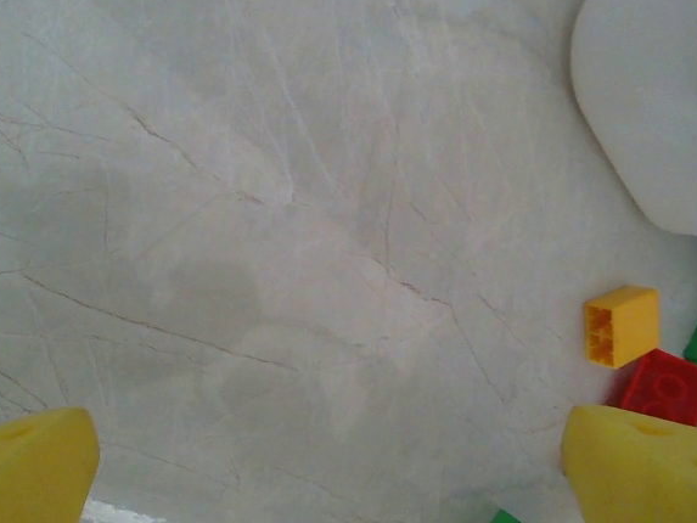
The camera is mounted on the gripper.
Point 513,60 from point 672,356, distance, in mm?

about 174 mm

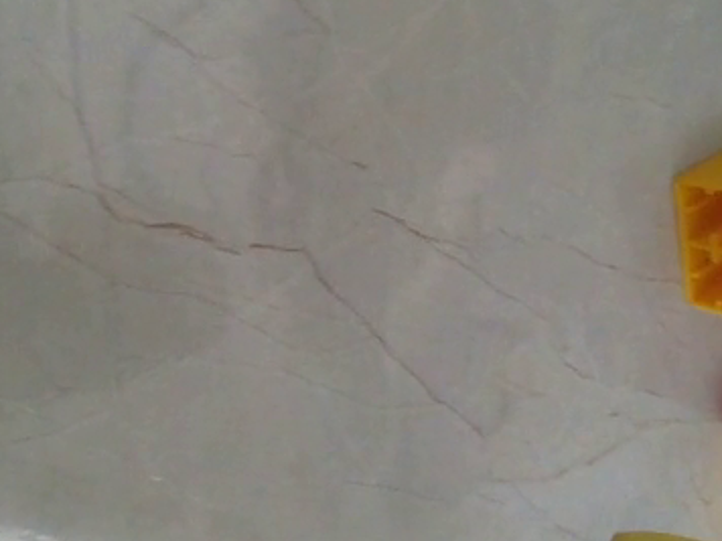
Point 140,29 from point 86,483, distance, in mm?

about 72 mm

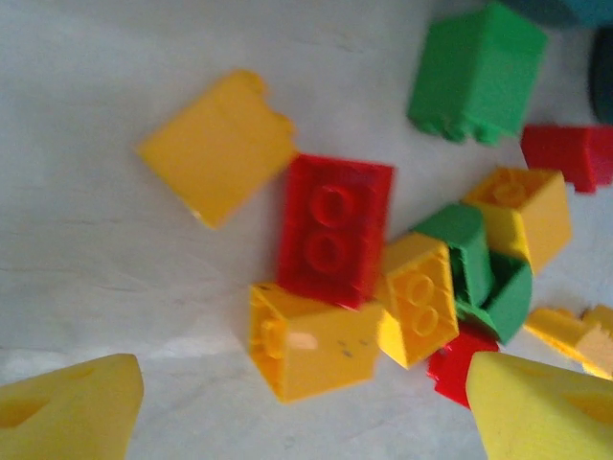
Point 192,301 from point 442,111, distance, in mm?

about 116 mm

